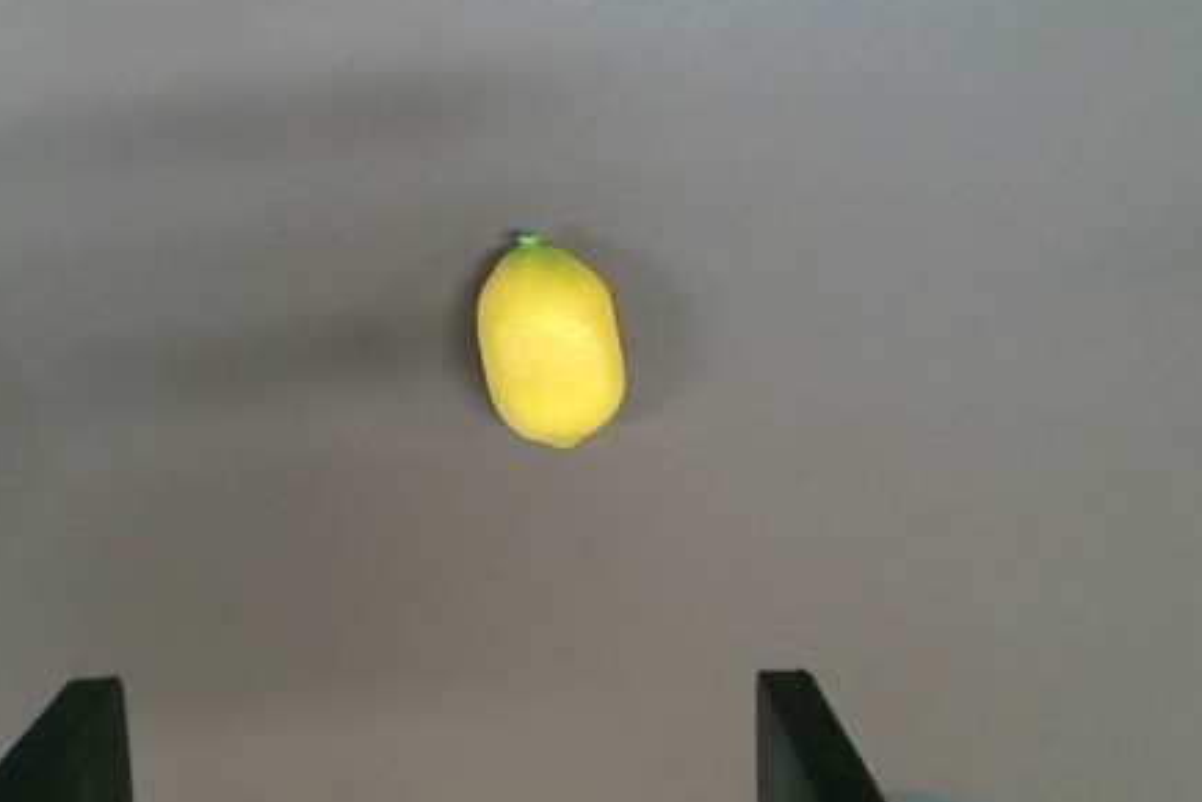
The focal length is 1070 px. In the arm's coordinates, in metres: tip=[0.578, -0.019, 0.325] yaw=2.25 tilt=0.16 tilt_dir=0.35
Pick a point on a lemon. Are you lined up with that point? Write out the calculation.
Lemon: pixel (548, 333)
Spot straight below the gripper: (519, 247)
Offset right in the image ≈ 0.013 m
Offset up in the image ≈ -0.028 m
Image right, in the arm's axes = (cos(yaw), sin(yaw)) = (cos(2.25), sin(2.25)) = (-0.628, 0.778)
Image up, in the arm's axes = (-sin(yaw), cos(yaw)) = (-0.778, -0.628)
Move = offset right × image right + offset up × image up = 0.013 × (-0.628, 0.778) + (-0.028) × (-0.778, -0.628) = (0.014, 0.028) m
Goal = tip + move = (0.578, -0.019) + (0.014, 0.028) = (0.592, 0.009) m
Distance to move = √(0.014² + 0.028²) = 0.031 m
Lined up (within 0.02 m)? 0.031 ≥ 0.02, so no
